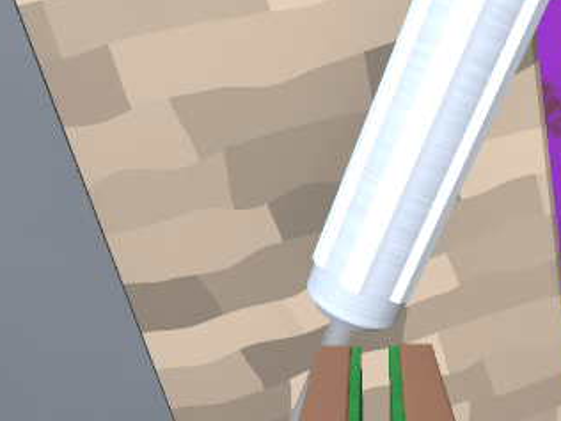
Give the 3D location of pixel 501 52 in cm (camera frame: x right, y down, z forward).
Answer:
(3.8, -2.8, 8.9)

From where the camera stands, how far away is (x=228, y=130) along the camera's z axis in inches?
4.62

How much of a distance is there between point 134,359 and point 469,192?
0.089 meters

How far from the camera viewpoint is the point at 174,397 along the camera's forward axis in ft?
0.462

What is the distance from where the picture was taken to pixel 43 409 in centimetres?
14.1

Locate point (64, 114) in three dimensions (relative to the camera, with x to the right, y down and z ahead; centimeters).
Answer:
(-4.2, -1.9, 11.7)

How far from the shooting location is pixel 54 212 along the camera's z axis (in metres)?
0.124

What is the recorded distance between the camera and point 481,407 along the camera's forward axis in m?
0.142

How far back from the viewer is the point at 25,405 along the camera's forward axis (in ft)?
0.461

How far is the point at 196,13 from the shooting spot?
0.361 ft

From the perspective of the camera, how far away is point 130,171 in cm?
12.1
